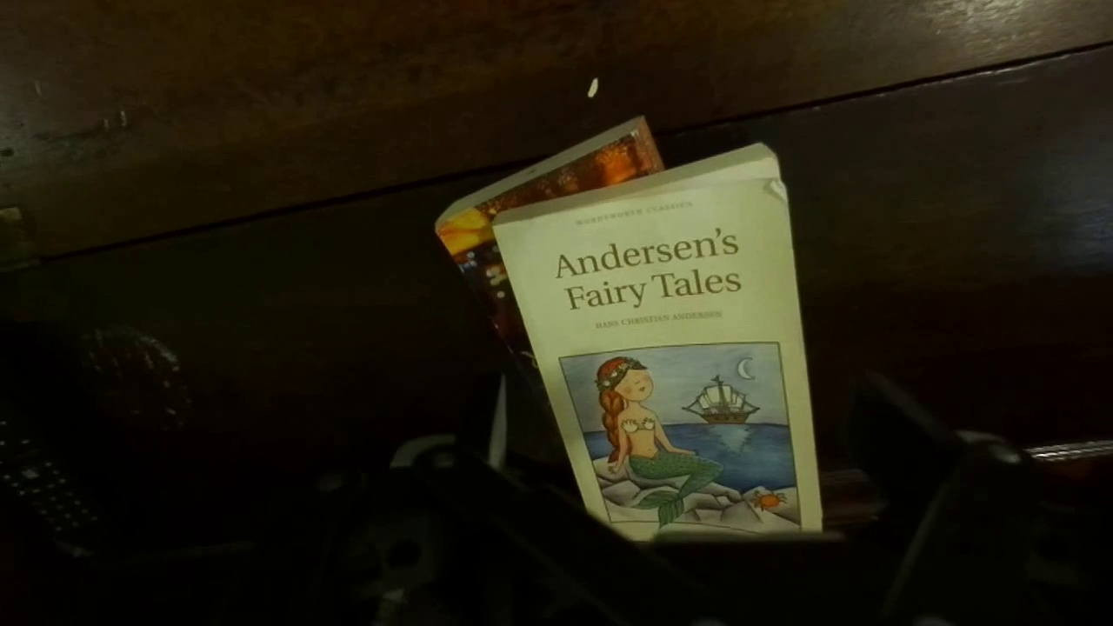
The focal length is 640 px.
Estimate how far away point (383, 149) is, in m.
0.324
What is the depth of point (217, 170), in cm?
33.8
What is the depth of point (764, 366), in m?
0.291
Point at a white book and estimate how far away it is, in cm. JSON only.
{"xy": [650, 268], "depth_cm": 27.8}
